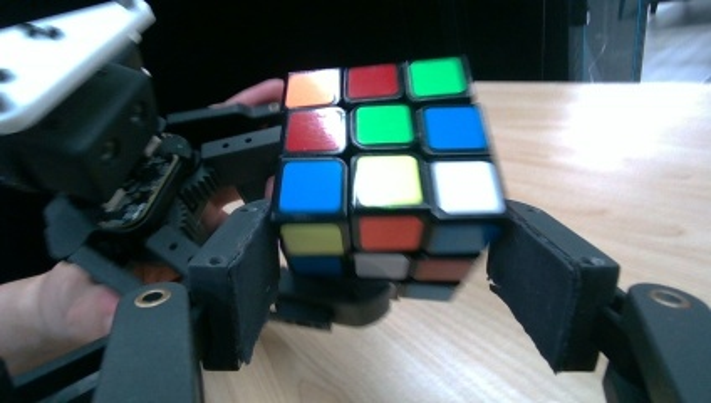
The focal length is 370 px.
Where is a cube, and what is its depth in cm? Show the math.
Pixel: (386, 168)
Opposite edges: (277, 178), (500, 178)
Apparent span = 500 - 277 = 223 px
Actual span ≈ 5.5 cm
Depth = focal length × actual span / apparent span = 370 × 5.5 / 223 = 9.1 cm
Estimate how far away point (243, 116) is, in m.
0.17
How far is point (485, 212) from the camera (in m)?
0.08
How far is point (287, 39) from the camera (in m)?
1.01
